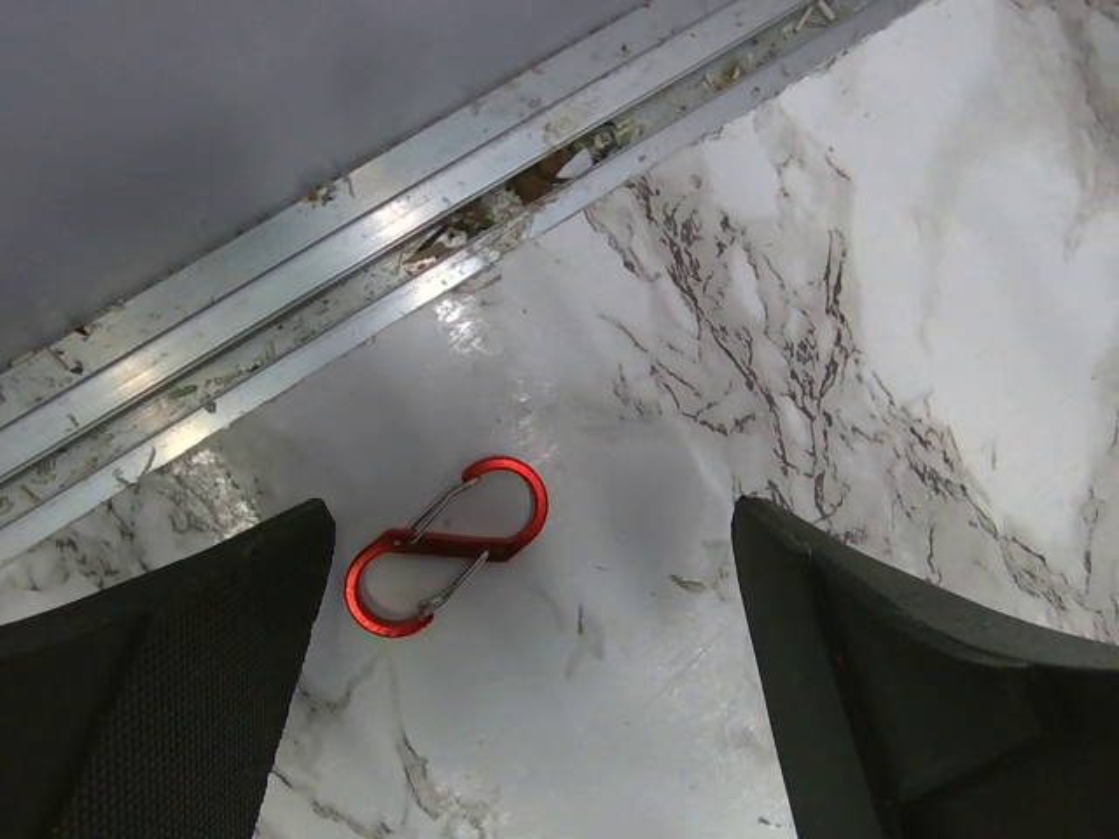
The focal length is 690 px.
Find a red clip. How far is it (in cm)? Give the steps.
Position in the image: (403, 540)
Edge pixels: (355, 619), (537, 474)
Apparent span = √((537 - 355)² + (619 - 474)²) = 233 px
Actual span ≈ 5.1 cm
Depth = focal length · actual span / apparent span = 690 · 5.1 / 233 = 15.1 cm
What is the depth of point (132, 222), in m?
0.149
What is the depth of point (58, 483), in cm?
16.1
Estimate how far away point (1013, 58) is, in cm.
17.6
